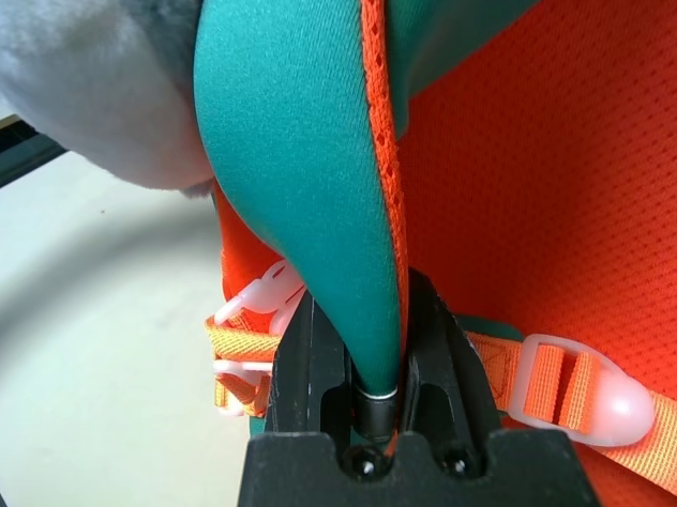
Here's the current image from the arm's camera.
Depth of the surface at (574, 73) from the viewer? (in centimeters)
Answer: 10.4 centimeters or so.
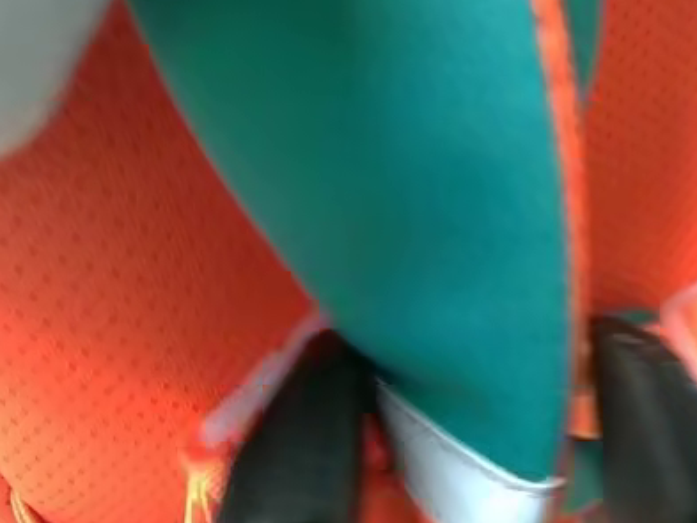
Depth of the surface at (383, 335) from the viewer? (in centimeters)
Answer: 10.1 centimeters or so.
